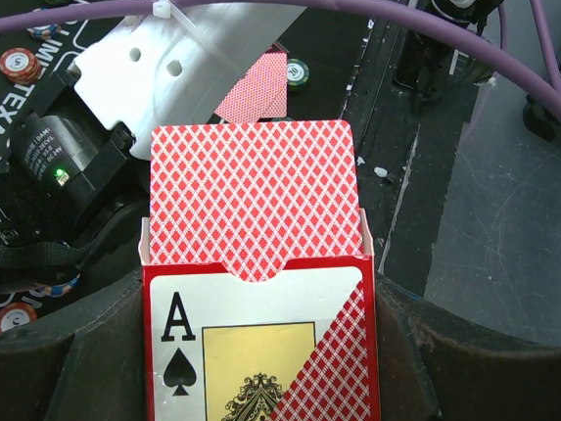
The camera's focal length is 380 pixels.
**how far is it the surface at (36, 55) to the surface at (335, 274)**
A straight line from the surface at (36, 55) to the surface at (335, 274) would be 52.5 centimeters long.

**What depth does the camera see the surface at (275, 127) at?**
The surface at (275, 127) appears at a camera distance of 12.1 centimeters.

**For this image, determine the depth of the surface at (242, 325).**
Looking through the camera, the surface at (242, 325) is about 10.2 centimeters away.

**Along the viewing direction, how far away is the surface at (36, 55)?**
The surface at (36, 55) sits 46.6 centimeters from the camera.

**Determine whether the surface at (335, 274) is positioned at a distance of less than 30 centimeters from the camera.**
Yes

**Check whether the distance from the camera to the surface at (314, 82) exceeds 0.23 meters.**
Yes

